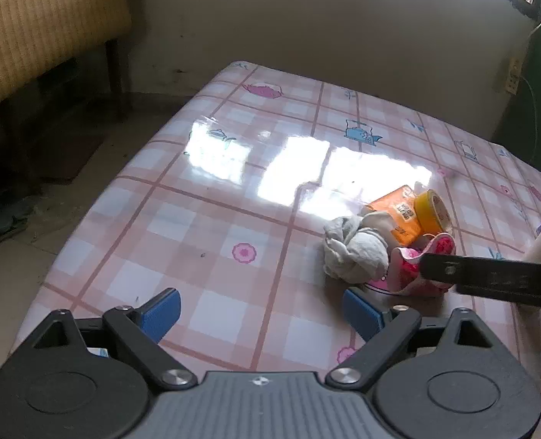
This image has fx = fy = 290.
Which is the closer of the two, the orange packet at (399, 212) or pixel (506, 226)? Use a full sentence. Comparing how far the orange packet at (399, 212) and pixel (506, 226) are from the camera, the nearer is the orange packet at (399, 212).
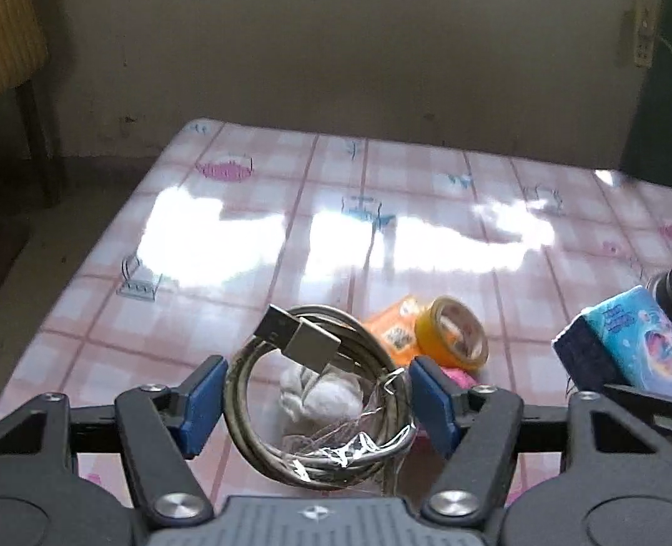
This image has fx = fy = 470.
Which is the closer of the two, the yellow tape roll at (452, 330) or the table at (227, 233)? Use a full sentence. Comparing how far the yellow tape roll at (452, 330) and the table at (227, 233) are from the camera, the nearer is the yellow tape roll.
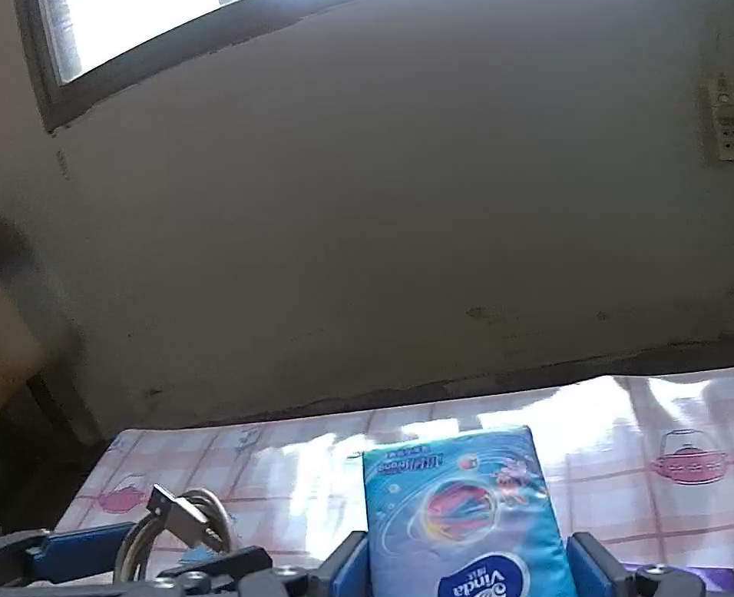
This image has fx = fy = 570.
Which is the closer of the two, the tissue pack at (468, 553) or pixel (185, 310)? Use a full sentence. Comparing how far the tissue pack at (468, 553) and pixel (185, 310) are from the camera, the nearer is the tissue pack at (468, 553).
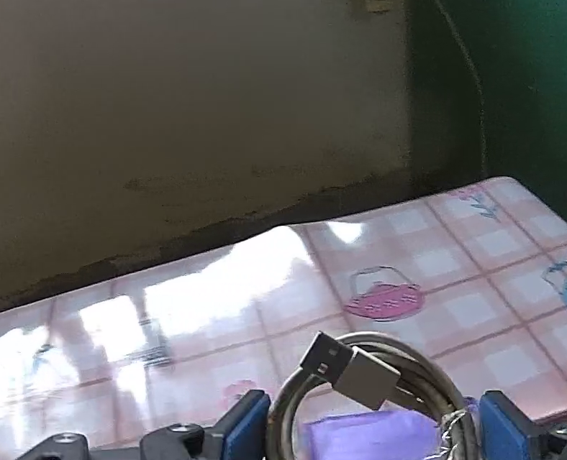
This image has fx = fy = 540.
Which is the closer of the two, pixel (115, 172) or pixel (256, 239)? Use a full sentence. Comparing how far pixel (115, 172) and pixel (256, 239) are from the camera, the nearer is pixel (256, 239).
